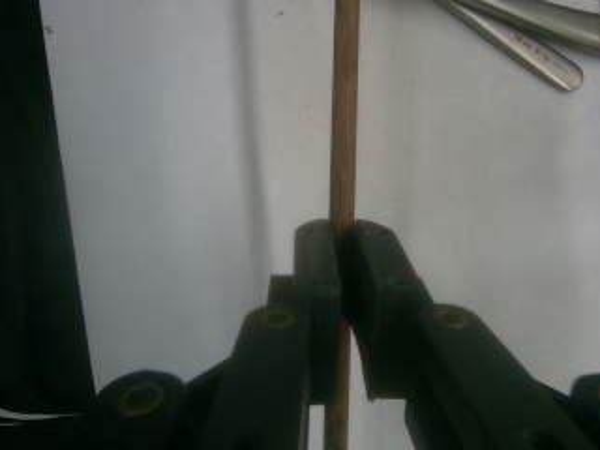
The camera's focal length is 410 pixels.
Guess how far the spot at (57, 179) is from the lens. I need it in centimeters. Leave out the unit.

15.7

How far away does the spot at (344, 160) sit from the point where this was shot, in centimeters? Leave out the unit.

8.8

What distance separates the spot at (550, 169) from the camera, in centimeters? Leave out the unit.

18.1

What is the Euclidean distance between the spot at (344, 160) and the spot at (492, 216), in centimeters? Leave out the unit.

11.8

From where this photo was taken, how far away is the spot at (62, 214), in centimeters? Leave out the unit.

15.8

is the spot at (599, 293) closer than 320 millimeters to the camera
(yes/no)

yes

